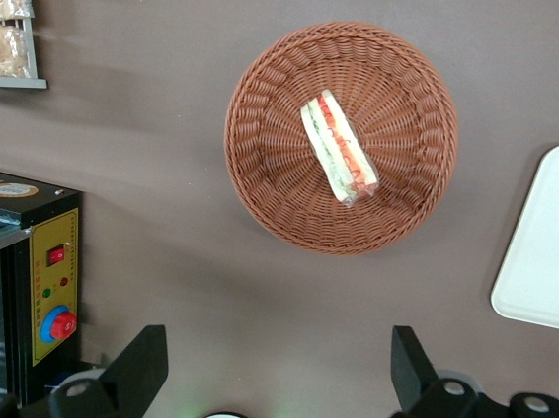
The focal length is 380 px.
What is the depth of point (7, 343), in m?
0.539
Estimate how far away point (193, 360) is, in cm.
67.4
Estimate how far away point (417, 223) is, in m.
0.499
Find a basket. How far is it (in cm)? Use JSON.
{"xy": [260, 179], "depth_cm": 54.3}
